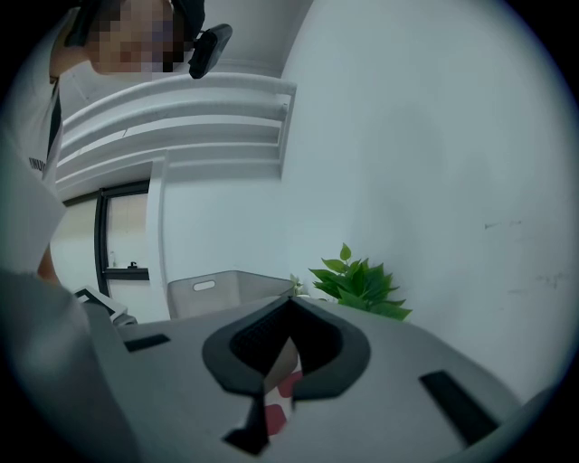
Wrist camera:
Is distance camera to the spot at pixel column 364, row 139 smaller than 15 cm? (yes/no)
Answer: No.
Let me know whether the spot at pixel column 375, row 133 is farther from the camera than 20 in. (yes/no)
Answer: No.
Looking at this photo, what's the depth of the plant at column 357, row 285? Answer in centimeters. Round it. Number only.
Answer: 28
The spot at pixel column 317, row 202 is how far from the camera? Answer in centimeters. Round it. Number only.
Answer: 58
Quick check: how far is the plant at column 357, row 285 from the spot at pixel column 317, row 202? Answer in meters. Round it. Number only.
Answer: 0.39
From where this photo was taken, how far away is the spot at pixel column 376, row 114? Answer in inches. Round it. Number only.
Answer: 10
